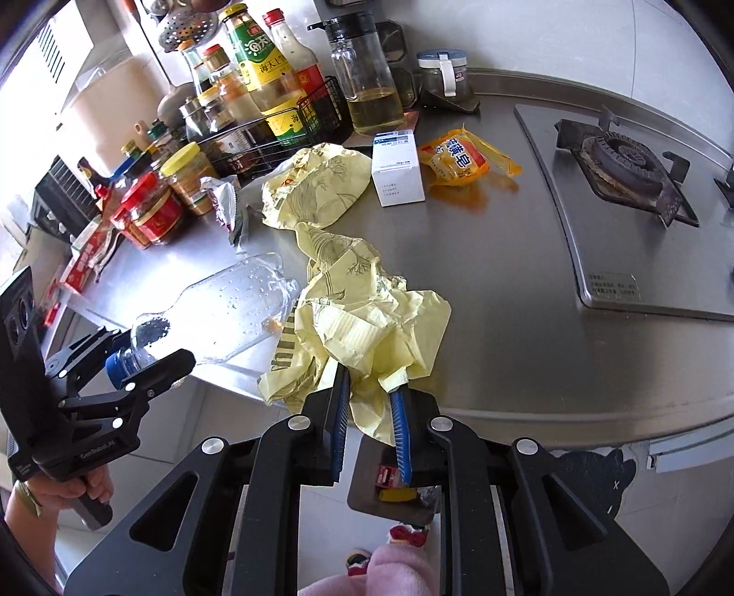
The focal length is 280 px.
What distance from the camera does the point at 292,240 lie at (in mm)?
284

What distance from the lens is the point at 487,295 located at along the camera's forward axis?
197 millimetres

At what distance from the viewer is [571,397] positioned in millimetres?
142

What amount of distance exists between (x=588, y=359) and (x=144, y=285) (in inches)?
21.32

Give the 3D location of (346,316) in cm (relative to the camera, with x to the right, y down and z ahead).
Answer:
(-0.7, 0.5, 10.3)

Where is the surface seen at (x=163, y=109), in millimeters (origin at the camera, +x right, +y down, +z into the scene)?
(-407, -386, 354)

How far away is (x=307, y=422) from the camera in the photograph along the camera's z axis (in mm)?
77

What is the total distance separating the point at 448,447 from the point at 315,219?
240mm

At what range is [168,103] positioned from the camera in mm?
350

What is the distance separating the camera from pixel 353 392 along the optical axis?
0.109 metres

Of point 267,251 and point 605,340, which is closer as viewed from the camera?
point 605,340

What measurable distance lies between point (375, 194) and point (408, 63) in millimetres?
295

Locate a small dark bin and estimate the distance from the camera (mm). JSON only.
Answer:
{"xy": [394, 495], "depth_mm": 596}

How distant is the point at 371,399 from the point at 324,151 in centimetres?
27.2

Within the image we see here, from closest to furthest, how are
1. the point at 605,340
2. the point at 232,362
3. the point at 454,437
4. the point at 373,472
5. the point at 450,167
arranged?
the point at 454,437 < the point at 605,340 < the point at 232,362 < the point at 450,167 < the point at 373,472

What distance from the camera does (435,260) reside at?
0.742 feet

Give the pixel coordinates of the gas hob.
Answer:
(628, 169)

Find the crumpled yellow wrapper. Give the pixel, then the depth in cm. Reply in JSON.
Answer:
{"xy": [367, 321], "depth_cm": 10.2}

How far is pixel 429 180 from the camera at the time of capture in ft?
0.920
